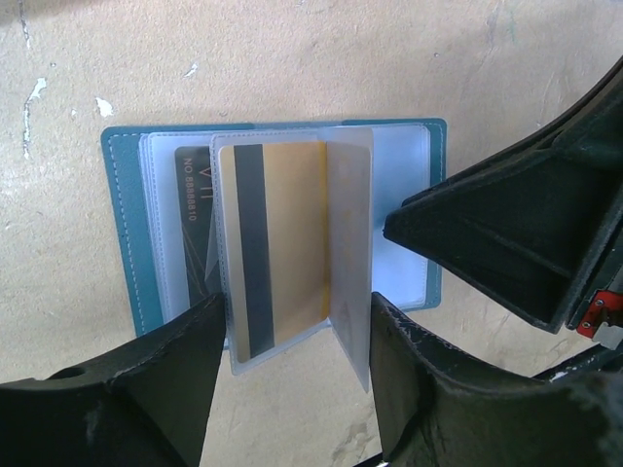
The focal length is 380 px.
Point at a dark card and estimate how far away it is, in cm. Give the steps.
Position in the image: (193, 170)
Edge pixels: (182, 227), (210, 224)
Apparent size = sqrt((210 - 182)^2 + (227 - 224)^2) = 28 px
Actual size: about 1.2 cm
Distance = focal length * actual size / apparent size = 380 * 1.2 / 28 = 16.3 cm
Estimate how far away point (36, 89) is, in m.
0.137
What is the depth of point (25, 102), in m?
0.137
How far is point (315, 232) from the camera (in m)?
0.168
